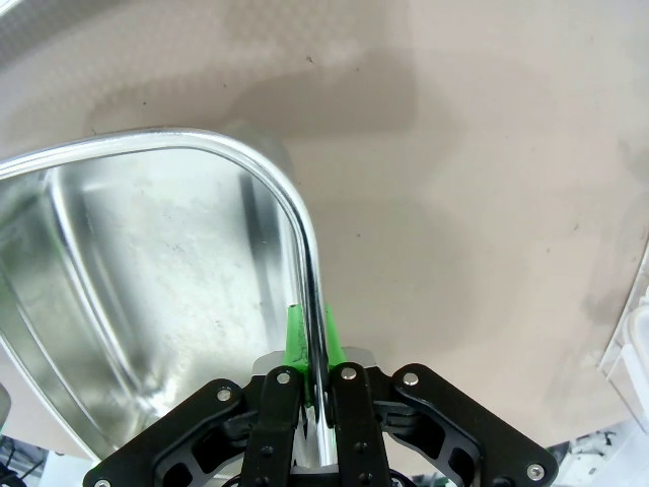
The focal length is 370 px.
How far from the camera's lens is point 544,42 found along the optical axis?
153 millimetres

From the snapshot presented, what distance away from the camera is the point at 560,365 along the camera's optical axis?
269mm

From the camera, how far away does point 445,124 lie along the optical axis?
0.178 m

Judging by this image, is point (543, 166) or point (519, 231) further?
point (519, 231)

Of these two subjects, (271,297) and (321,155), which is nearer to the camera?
(321,155)

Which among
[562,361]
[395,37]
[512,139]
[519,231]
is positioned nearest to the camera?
[395,37]

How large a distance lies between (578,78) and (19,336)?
14.99 inches

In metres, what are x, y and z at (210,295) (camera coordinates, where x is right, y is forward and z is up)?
(-0.070, 0.221, -0.028)

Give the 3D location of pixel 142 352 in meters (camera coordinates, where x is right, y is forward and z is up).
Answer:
(-0.137, 0.249, -0.078)

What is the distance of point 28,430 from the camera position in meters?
0.330

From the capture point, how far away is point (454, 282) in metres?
0.224

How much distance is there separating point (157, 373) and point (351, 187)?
207mm

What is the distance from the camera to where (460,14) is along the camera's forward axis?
0.150 m

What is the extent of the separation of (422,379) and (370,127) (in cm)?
12.8

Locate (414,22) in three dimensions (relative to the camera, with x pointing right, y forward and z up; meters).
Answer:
(0.045, 0.153, 0.112)

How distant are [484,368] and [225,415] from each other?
0.779 ft

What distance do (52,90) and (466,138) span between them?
0.786 ft

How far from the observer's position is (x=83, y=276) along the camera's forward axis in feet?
0.694

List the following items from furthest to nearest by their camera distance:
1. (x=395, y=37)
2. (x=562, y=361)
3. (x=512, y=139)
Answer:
(x=562, y=361)
(x=512, y=139)
(x=395, y=37)

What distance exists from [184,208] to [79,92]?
3.73 inches

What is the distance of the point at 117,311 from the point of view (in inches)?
8.99

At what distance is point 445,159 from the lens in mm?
187
